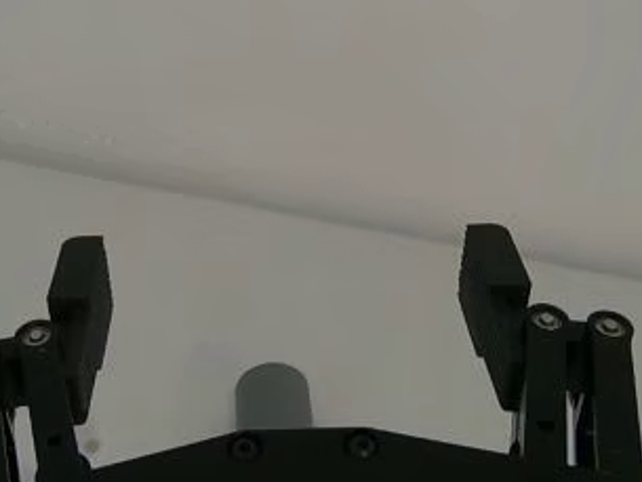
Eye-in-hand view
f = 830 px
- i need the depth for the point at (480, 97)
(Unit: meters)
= 0.399
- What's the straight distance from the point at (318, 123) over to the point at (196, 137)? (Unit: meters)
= 0.069
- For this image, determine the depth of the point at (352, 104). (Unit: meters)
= 0.414
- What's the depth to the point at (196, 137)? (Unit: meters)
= 0.444
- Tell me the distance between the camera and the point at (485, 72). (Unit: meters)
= 0.391
